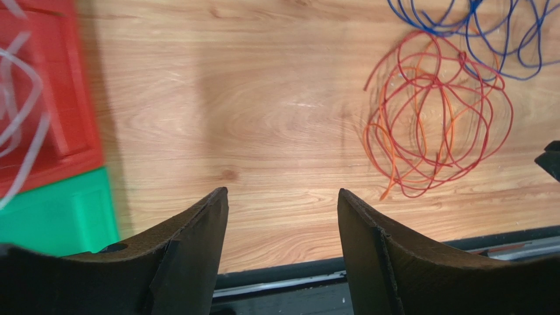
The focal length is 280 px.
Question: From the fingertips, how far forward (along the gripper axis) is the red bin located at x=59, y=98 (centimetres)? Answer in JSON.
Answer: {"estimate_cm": 7}

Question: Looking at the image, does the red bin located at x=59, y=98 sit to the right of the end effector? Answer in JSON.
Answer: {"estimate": false}

